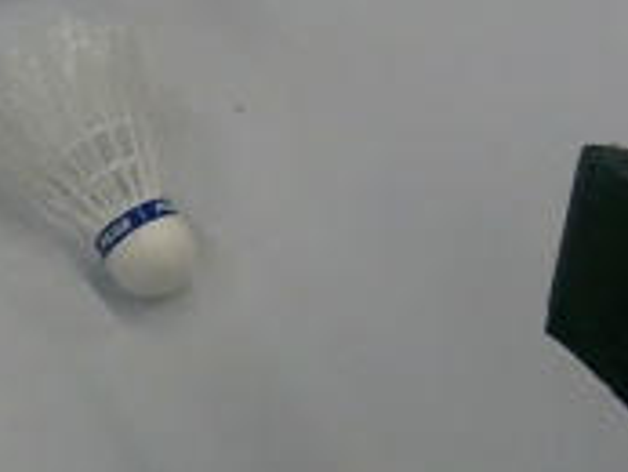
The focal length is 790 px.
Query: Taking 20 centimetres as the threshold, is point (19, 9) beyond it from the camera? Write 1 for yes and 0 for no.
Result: 1
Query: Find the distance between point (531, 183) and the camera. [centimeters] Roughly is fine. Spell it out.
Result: twenty-eight centimetres
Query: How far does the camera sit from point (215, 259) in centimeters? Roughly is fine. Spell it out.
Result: twenty-four centimetres
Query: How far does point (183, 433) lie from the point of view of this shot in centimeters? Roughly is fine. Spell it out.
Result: twenty-one centimetres
